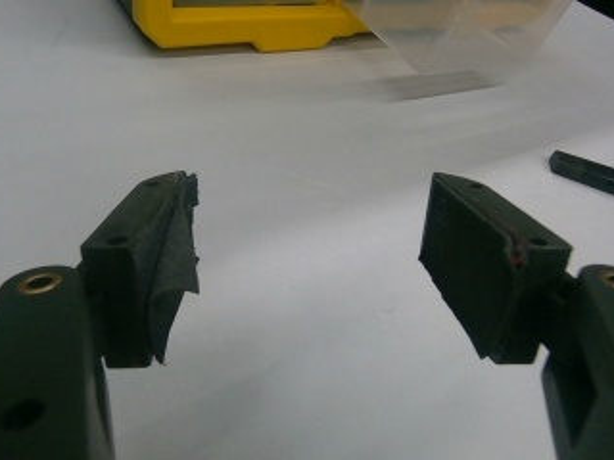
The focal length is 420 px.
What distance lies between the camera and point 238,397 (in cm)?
12.7

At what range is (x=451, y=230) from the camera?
0.097 m

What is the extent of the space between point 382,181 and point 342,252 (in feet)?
0.184

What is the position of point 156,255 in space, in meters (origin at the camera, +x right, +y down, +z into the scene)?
(-0.030, 0.005, 0.081)

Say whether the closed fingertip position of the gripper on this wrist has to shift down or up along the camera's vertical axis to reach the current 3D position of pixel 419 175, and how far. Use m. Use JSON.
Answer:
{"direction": "up", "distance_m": 0.025}

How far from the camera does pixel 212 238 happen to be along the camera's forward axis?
164 mm

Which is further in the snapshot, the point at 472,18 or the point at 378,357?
the point at 472,18

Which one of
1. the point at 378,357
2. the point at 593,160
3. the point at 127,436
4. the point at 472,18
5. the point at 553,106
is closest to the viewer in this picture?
the point at 127,436

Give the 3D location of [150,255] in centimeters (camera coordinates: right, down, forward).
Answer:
(-3.0, 0.5, 7.8)

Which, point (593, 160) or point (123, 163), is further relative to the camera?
point (593, 160)

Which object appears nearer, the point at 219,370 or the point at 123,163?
the point at 219,370

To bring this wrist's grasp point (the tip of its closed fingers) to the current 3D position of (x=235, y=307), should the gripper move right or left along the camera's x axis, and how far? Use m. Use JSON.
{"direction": "left", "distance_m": 0.025}

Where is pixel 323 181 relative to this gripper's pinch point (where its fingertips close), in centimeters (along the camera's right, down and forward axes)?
(0.8, -1.9, 9.6)

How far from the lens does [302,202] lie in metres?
0.190

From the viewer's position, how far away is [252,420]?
0.124 m

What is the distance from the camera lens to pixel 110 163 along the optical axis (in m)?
0.177

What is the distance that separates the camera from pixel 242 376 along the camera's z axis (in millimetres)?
131

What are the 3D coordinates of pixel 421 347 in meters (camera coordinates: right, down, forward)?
(0.042, 0.043, 0.155)

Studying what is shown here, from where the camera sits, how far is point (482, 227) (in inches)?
3.36

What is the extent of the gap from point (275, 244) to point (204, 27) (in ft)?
0.491

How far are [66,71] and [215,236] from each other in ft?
0.437

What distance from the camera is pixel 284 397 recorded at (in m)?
0.131

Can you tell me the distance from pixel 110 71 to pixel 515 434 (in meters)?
0.248

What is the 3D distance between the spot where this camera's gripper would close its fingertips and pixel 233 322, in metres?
0.057

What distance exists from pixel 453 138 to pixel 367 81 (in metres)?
0.070

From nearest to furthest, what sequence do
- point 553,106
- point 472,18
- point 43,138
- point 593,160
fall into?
point 43,138 < point 472,18 < point 593,160 < point 553,106

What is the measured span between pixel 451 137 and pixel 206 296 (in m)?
0.187
